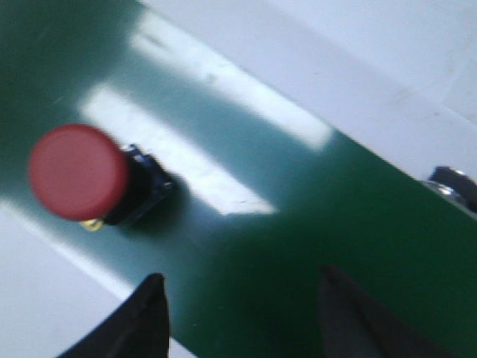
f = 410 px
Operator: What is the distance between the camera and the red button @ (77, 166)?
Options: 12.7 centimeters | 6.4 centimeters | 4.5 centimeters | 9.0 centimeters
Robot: 12.7 centimeters
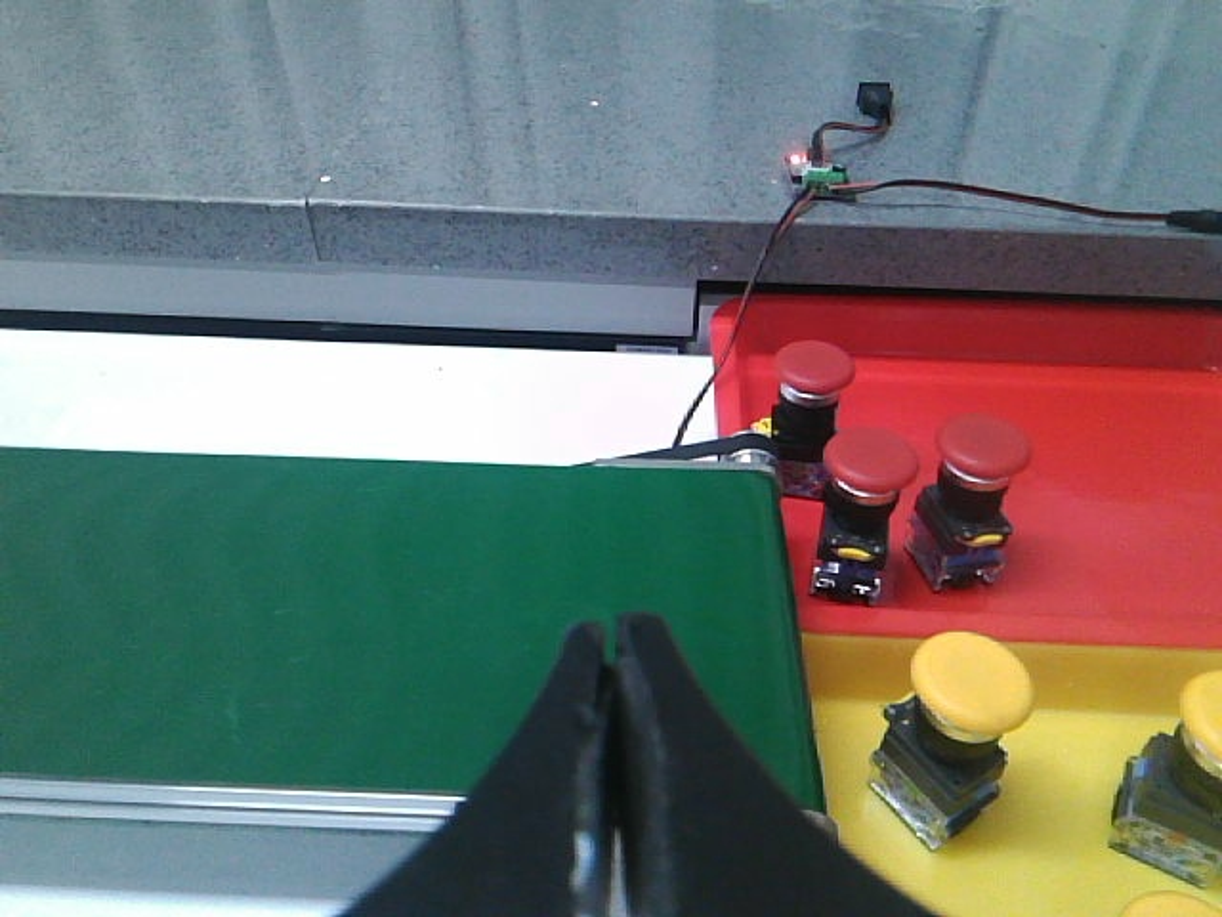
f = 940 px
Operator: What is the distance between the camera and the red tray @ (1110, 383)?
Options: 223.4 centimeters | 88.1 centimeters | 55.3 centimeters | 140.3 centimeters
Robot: 55.3 centimeters
